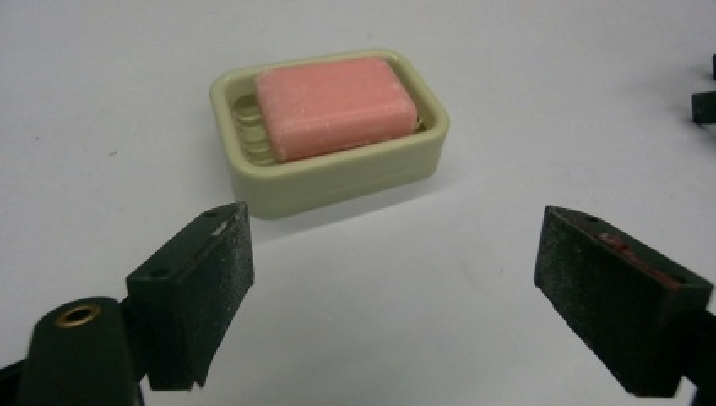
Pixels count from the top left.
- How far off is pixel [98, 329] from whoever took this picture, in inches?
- 2.3 inches.
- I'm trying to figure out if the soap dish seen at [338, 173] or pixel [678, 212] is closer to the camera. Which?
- The soap dish seen at [338, 173].
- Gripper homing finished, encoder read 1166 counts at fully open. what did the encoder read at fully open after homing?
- 1166 counts
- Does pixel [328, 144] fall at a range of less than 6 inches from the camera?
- No.
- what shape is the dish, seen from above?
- rectangle with rounded corners
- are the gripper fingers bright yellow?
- no, they're dark, nearly black
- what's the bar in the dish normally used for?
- washing hands or body
